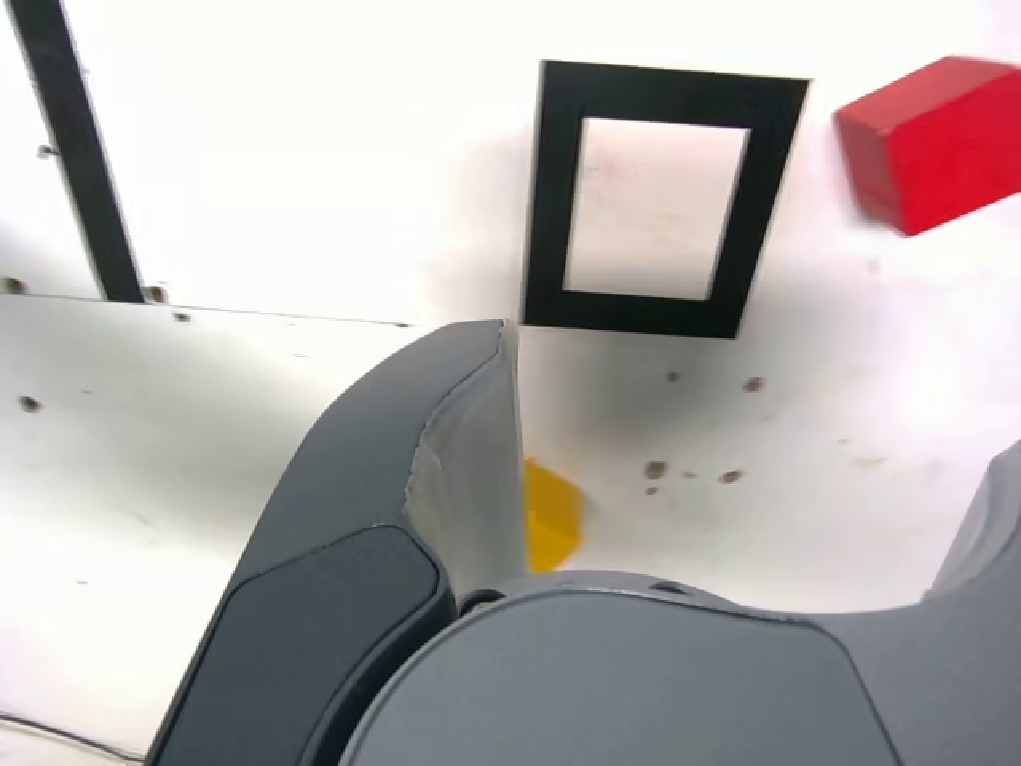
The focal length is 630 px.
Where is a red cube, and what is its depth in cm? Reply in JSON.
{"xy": [930, 142], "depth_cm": 19.4}
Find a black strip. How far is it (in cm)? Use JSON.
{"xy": [66, 120], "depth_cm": 23.9}
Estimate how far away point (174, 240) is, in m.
0.264
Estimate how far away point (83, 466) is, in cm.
33.4
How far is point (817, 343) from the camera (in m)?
0.278
